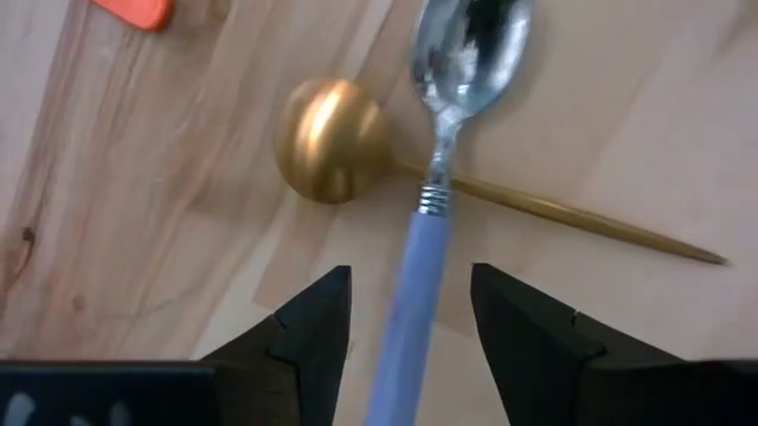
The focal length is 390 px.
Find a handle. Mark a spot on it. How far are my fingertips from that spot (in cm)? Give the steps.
Where the fingertips would meet: at (417, 283), depth ≈ 11.0 cm
Handle: at (396, 391), depth ≈ 12.0 cm
Forward = object depth − fingertip depth = 12.0 − 11.0 = 1.0 cm
Right of the fingertips ≈ -0.6 cm
Down from the fingertips ≈ 3.6 cm
Straight-line distance = √(forward² + right² + down²) = √(1.0² + (-0.6)² + 3.6²) = 3.8 cm
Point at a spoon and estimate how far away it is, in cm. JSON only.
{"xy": [335, 159], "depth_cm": 11.7}
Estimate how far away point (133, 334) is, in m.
0.14
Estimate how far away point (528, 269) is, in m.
0.15
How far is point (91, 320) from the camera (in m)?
0.14
